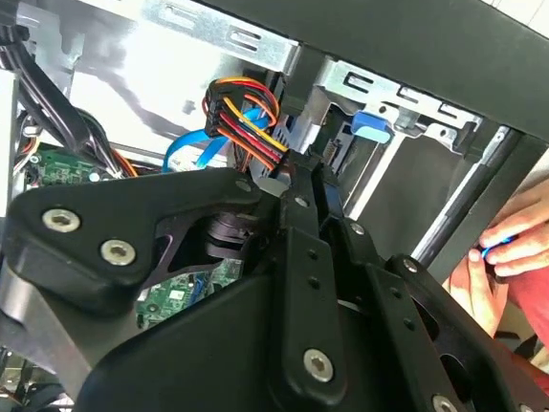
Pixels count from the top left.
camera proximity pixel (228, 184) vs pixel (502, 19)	Pixel (228, 184).
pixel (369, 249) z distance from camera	121 mm.
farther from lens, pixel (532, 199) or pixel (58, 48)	Pixel (532, 199).
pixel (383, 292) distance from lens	93 mm.
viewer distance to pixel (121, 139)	310 mm.
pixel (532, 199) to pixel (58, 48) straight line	471 mm.
